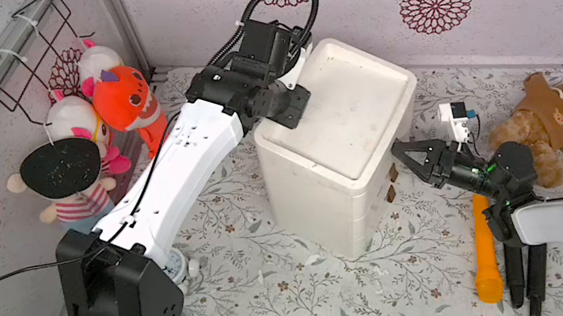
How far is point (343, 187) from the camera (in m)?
0.734
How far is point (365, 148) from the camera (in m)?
0.788
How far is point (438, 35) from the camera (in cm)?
122.5
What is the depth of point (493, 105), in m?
1.169
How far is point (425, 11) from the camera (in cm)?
116.8
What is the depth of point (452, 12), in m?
1.172
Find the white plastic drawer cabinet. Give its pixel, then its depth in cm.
(329, 179), 73.7 cm
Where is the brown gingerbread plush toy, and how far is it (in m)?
(549, 121), 1.024 m
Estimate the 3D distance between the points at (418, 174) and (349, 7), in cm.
50.3
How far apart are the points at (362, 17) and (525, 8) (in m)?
0.392
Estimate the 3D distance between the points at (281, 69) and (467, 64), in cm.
75.2
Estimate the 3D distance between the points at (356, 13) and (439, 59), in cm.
27.0
